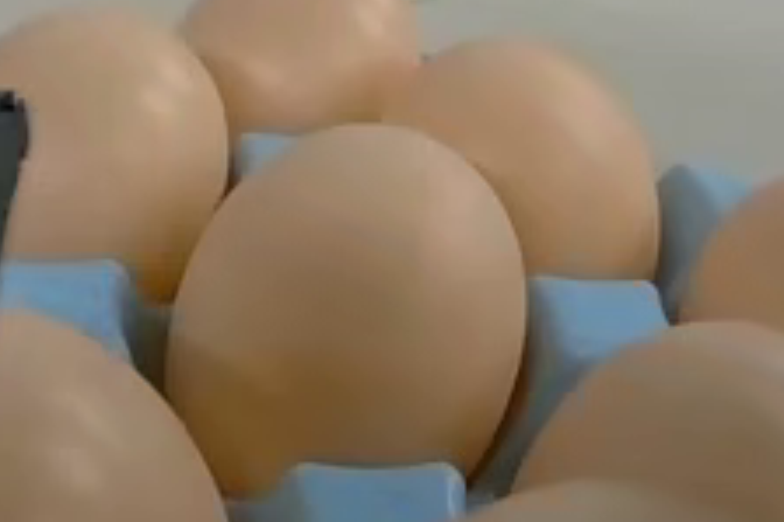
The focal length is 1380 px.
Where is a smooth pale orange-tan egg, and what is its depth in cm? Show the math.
Position in the image: (351, 310)
Edge pixels: (173, 323), (521, 287)
Size in pixels = √((521 - 173)² + (323 - 287)²) = 350 px
Actual size ≈ 4.0 cm
Depth = focal length · actual size / size in pixels = 1380 · 4.0 / 350 = 15.8 cm
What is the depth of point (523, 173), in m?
0.183
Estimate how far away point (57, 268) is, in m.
0.161
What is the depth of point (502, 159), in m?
0.184
